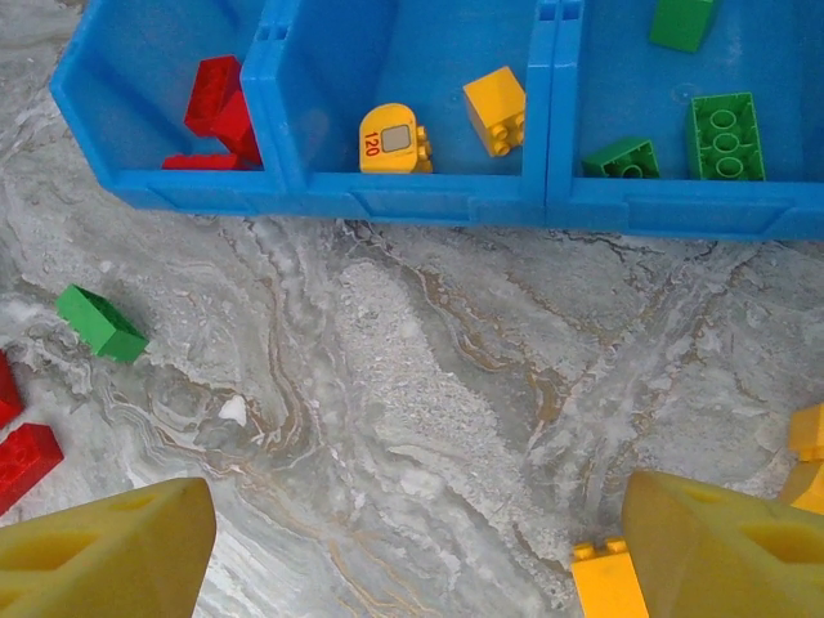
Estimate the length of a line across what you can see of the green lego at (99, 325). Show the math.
Actual size ≈ 6.9 cm
Opposite edges: (65, 291), (133, 359)
Apparent size = √((133 - 65)² + (359 - 291)²) = 96 px
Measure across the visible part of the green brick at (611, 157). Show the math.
Actual size ≈ 3.8 cm
Opposite edges: (586, 157), (655, 157)
Apparent size = 655 - 586 = 69 px
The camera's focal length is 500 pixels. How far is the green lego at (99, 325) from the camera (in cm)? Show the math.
Depth = focal length · actual size / apparent size = 500 · 6.9 / 96 = 35.9 cm
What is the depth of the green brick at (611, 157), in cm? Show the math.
Depth = focal length · actual size / apparent size = 500 · 3.8 / 69 = 27.5 cm
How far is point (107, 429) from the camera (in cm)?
34.8
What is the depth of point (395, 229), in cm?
34.5
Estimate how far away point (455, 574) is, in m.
0.264
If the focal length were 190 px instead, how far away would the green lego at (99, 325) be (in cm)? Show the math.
Depth = focal length · actual size / apparent size = 190 · 6.9 / 96 = 13.7 cm
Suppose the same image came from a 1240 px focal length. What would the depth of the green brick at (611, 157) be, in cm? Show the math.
Depth = focal length · actual size / apparent size = 1240 · 3.8 / 69 = 68.3 cm
